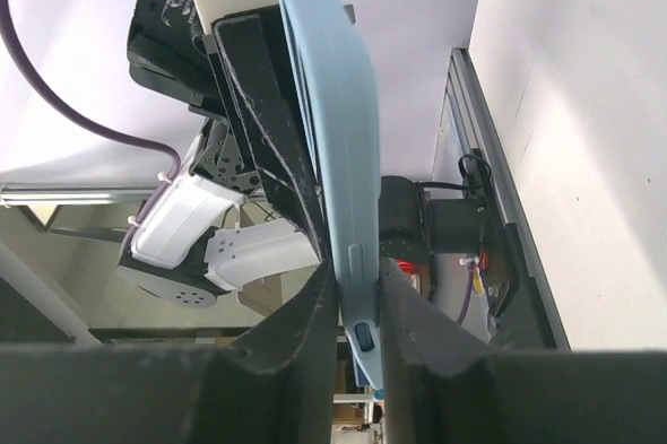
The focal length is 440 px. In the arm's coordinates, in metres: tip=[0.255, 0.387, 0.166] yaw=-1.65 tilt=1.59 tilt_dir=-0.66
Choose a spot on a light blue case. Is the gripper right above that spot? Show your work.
Light blue case: at (328, 50)
Going straight down, the gripper lands: right of the picture
Error right in the picture ≈ 0.066 m (measured in the arm's xy plane; from this camera angle, the point appears left of the landing spot)
Error up in the picture ≈ -0.055 m
Picture right, in the arm's axes = (cos(yaw), sin(yaw)) = (cos(-1.65), sin(-1.65)) = (-0.079, -0.997)
Picture up, in the arm's axes = (-sin(yaw), cos(yaw)) = (0.997, -0.079)
Move = error right × picture right + error up × picture up = 0.066 × (-0.079, -0.997) + (-0.055) × (0.997, -0.079) = (-0.060, -0.061) m
Goal = tip + move = (0.255, 0.387) + (-0.060, -0.061) = (0.195, 0.326) m
Distance to move = √((-0.060)² + (-0.061)²) = 0.086 m
Lined up (within 0.02 m)? 0.086 ≥ 0.02, so no
